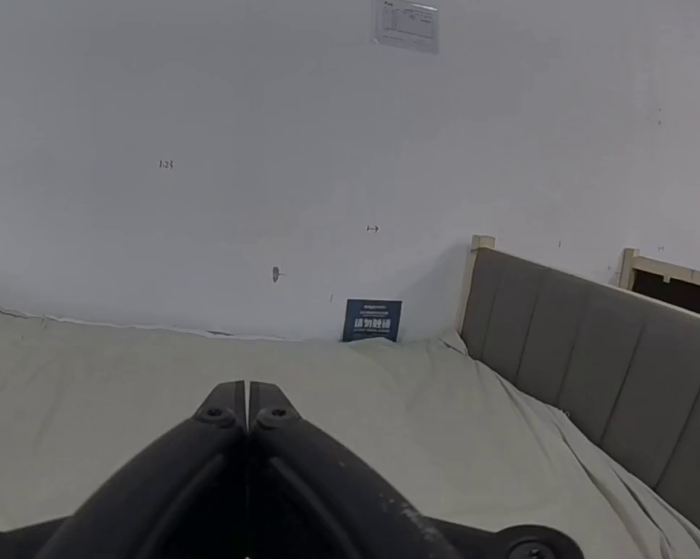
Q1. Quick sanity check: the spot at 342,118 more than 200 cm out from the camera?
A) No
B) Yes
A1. A)

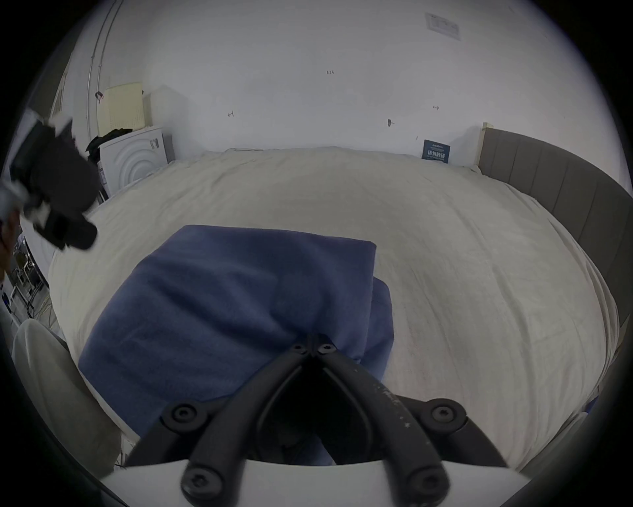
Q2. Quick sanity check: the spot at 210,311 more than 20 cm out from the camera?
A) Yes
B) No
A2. B)

